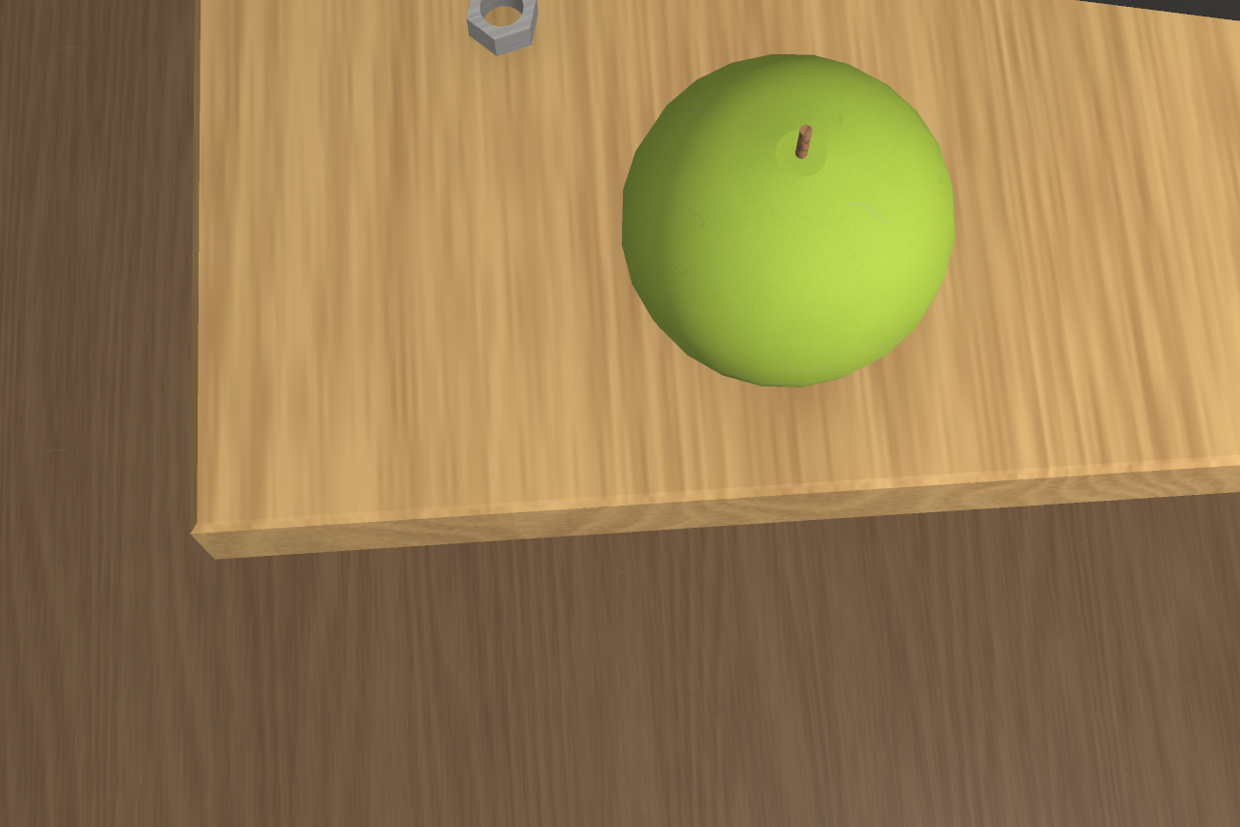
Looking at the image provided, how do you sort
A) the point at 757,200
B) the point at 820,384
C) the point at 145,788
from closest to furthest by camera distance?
the point at 757,200 < the point at 820,384 < the point at 145,788

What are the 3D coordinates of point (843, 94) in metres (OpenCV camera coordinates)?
(0.047, -0.067, 0.369)

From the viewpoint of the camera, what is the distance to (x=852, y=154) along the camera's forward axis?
362 millimetres

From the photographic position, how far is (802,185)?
35.9cm

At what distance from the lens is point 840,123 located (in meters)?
0.364

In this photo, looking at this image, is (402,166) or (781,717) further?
(781,717)

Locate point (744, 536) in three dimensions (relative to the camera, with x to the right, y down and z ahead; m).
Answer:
(0.086, 0.085, 1.217)

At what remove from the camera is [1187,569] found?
1209mm

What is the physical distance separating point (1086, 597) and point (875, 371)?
838mm

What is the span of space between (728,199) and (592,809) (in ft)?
2.809

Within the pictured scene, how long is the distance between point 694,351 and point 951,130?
0.102 meters

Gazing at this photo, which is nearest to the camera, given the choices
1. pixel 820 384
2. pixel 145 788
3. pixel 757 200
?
pixel 757 200

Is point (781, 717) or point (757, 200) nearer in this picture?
point (757, 200)

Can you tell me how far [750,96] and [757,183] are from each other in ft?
0.069

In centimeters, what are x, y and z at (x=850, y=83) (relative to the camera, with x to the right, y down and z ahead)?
(4.8, -6.9, 37.2)

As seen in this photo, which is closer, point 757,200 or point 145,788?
point 757,200

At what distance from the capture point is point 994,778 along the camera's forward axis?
1.166 m

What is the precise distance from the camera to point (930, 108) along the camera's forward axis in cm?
43.9

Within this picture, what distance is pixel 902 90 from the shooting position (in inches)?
17.36

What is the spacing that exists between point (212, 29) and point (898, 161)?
18.6 cm

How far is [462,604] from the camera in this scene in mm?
1202

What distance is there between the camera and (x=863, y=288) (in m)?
0.363

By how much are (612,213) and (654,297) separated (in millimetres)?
57
